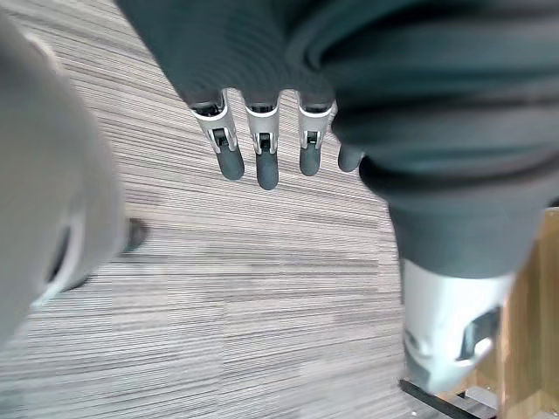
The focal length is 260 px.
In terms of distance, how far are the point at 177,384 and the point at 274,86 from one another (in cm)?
58.4

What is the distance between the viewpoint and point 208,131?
131 mm

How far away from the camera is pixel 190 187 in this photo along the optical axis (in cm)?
52.1

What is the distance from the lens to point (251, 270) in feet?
1.900

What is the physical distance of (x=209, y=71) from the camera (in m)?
0.072

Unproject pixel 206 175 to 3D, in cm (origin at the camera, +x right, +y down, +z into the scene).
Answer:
(-16.3, -8.5, 53.8)

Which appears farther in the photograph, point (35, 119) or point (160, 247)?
point (160, 247)

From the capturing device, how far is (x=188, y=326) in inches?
19.99

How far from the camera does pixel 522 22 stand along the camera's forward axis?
0.036m

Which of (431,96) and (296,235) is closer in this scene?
(431,96)

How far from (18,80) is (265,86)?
5.25 inches

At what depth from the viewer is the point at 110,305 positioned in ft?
1.461

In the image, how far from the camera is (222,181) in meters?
0.554

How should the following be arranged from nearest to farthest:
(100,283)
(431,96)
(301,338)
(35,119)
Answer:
(431,96), (35,119), (100,283), (301,338)

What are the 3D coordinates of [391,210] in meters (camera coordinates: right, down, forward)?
(0.025, -0.001, 0.062)

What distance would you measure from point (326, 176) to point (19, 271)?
0.627 metres

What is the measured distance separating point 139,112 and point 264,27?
1.722 feet

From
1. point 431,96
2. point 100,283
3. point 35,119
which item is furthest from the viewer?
point 100,283

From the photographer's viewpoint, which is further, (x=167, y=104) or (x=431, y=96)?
(x=167, y=104)

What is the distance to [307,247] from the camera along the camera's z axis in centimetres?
65.6

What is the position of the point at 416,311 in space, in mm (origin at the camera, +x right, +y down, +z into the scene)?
(34, 25, 69)

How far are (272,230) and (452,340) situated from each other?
55.0 cm

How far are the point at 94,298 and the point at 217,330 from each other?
22.5cm
